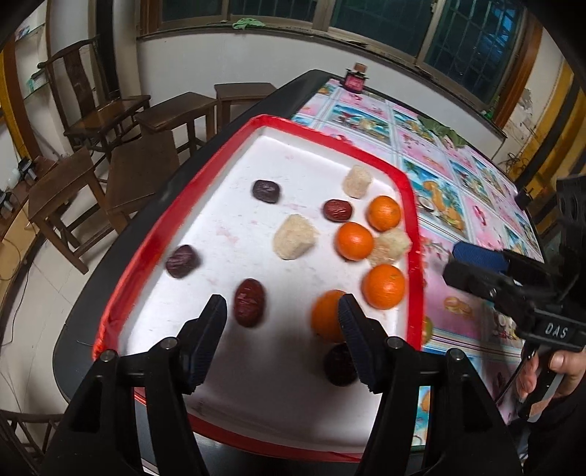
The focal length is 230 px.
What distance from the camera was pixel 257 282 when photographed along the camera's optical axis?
0.484 ft

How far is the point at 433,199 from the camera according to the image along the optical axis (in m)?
0.285

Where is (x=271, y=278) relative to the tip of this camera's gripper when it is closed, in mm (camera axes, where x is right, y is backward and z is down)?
(-7, -36, -6)

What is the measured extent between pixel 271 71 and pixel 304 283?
1458 mm

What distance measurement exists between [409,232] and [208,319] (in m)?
0.209

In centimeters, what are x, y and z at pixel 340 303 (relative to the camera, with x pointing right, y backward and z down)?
(3.0, -11.0, 3.2)

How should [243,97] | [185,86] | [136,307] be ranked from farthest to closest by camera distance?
[185,86] → [243,97] → [136,307]

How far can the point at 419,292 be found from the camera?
159mm

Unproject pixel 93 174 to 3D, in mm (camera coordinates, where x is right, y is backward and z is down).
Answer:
(-744, -634, -258)

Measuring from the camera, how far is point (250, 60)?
109.0 cm

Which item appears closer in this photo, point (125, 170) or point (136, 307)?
point (136, 307)

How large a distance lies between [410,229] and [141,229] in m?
0.266

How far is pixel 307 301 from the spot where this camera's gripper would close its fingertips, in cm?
3.8

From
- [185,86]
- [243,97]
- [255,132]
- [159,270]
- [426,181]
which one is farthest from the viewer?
[185,86]

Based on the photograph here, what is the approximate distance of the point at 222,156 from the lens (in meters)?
0.199

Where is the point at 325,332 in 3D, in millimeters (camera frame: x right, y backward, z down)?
(27, -130, 57)

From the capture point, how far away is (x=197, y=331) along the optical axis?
3.16 inches

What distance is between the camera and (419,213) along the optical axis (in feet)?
0.846

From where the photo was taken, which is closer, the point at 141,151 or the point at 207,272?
the point at 207,272

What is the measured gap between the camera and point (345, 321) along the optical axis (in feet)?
0.326

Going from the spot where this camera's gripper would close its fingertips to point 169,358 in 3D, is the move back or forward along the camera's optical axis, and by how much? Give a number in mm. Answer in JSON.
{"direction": "back", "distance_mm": 67}

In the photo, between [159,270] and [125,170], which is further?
[125,170]

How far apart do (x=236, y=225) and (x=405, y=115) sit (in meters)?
0.597

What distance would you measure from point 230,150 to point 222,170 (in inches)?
0.89

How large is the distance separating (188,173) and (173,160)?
52.7 centimetres

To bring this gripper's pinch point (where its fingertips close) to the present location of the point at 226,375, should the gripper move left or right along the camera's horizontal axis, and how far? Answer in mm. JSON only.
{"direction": "left", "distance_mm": 35}

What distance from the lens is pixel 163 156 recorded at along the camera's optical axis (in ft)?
2.140
